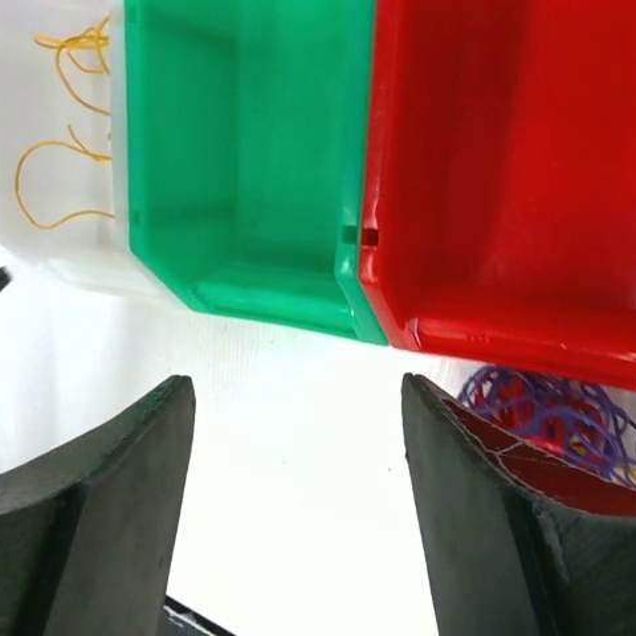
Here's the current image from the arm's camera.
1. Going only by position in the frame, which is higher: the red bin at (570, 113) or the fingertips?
The red bin at (570, 113) is higher in the frame.
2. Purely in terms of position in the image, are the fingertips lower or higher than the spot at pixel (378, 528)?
The fingertips are higher in the image.
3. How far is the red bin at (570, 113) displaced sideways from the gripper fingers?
Roughly 11.7 centimeters right for the red bin at (570, 113).
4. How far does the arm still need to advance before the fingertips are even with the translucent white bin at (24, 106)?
23.4 centimeters from the fingertips.
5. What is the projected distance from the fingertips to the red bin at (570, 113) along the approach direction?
Something like 14.0 centimeters.
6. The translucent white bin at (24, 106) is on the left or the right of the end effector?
My answer: left.
